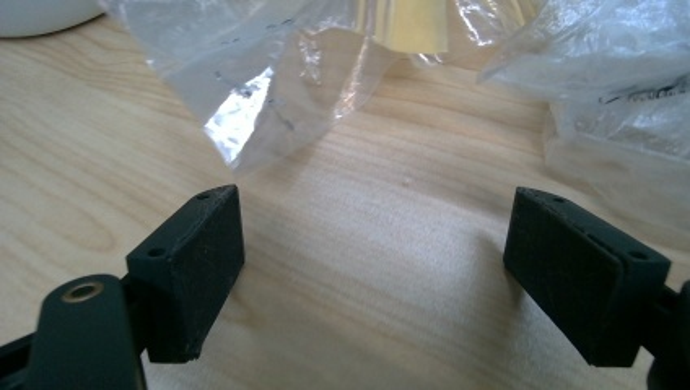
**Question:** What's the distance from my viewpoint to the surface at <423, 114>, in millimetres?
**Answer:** 129 mm

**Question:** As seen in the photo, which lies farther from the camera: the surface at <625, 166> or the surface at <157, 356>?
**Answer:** The surface at <625, 166>

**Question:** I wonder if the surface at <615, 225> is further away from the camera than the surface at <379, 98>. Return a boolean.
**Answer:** False

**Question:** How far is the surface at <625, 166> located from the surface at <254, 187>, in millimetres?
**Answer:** 117 mm

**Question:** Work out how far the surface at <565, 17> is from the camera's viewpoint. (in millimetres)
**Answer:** 119 mm

